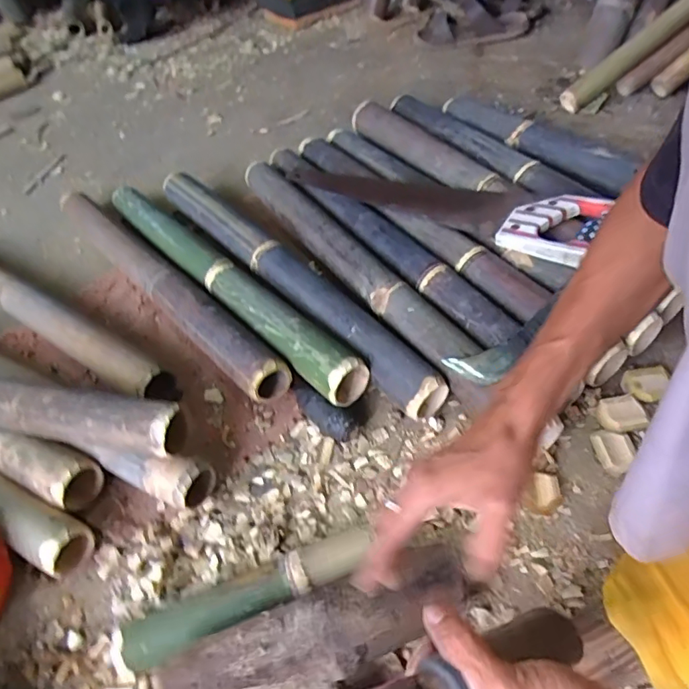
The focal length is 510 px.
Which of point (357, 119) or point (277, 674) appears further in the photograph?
point (357, 119)

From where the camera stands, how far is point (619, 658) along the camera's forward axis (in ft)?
1.220

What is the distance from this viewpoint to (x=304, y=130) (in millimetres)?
1082

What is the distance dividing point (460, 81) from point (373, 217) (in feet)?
1.618

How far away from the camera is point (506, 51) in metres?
1.051

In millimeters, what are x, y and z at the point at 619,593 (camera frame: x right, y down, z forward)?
(209, 190, 386)

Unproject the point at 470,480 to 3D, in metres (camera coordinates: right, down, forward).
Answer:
(0.077, 0.083, 0.310)

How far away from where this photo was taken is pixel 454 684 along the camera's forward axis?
10.38 inches

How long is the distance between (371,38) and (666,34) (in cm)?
61.8

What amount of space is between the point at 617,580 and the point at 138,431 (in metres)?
0.446

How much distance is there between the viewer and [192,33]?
1451 millimetres

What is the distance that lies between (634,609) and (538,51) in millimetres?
1042

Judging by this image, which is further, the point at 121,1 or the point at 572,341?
the point at 121,1

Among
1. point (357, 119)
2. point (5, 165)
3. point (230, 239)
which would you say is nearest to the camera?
point (230, 239)

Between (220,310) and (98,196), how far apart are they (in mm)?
558

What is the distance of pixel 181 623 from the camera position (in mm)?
448

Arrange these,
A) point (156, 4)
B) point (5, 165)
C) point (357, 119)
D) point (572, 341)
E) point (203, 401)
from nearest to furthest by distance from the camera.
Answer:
point (572, 341)
point (203, 401)
point (357, 119)
point (5, 165)
point (156, 4)

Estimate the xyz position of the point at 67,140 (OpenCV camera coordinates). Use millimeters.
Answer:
(-666, -491, 1219)

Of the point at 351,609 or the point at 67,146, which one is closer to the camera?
the point at 351,609

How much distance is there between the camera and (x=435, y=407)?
57.9cm

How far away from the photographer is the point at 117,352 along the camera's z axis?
0.637m

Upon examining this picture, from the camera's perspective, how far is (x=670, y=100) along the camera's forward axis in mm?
866

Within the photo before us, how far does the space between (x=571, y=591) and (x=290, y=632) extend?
25.5 centimetres
